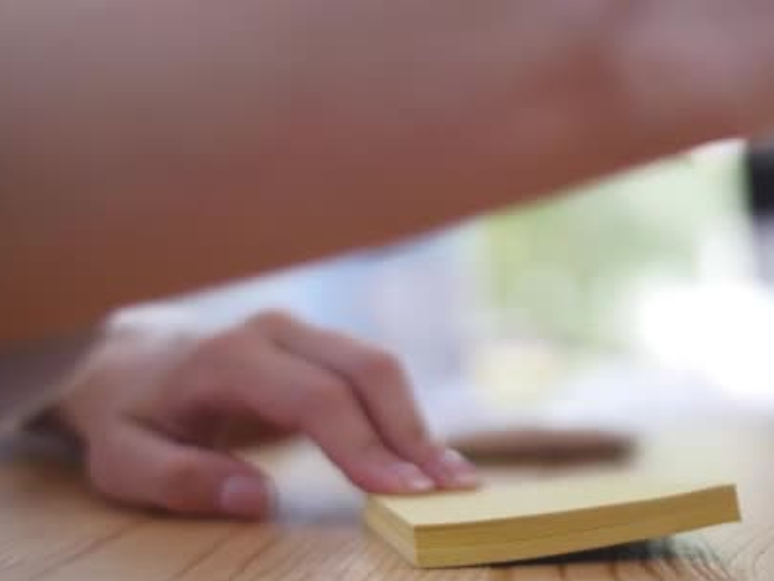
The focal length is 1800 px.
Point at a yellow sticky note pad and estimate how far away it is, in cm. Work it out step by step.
Position in the image: (545, 516)
Opposite edges: (376, 531), (738, 505)
Apparent size = sqrt((738 - 376)^2 + (531 - 505)^2) = 363 px
Physical size ≈ 8.2 cm
Distance = focal length * physical size / apparent size = 1800 * 8.2 / 363 = 40.7 cm
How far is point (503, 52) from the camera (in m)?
0.367
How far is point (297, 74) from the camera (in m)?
0.366
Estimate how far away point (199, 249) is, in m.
0.369
